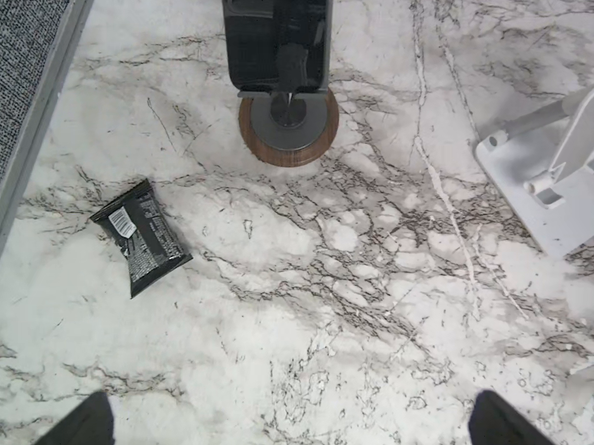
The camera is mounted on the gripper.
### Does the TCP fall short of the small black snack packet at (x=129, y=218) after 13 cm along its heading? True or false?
true

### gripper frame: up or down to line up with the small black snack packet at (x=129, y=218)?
You'd move down.

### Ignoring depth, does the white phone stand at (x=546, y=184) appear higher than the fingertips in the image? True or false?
True.

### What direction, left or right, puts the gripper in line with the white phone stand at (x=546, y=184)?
Right, that's it.

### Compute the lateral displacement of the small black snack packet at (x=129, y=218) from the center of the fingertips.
Estimate: 12.8 cm left.

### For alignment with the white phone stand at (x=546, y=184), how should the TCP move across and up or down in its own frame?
Move 20.0 cm right and 2.7 cm down.

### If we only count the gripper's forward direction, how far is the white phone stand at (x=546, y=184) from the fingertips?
Estimated 19.6 cm.

